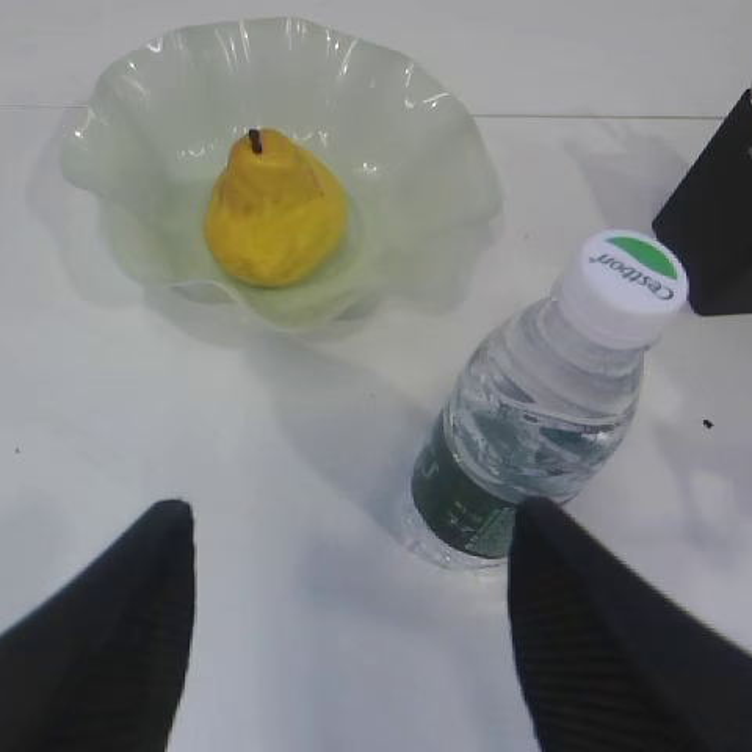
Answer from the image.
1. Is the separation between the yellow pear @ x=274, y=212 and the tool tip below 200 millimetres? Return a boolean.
False
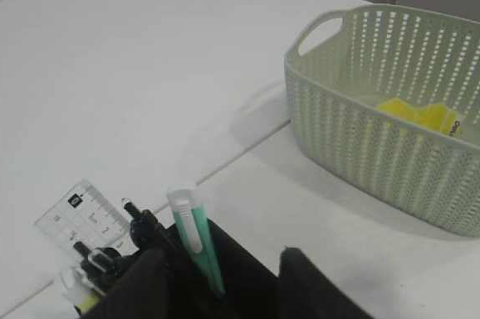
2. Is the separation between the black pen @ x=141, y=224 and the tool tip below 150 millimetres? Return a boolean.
True
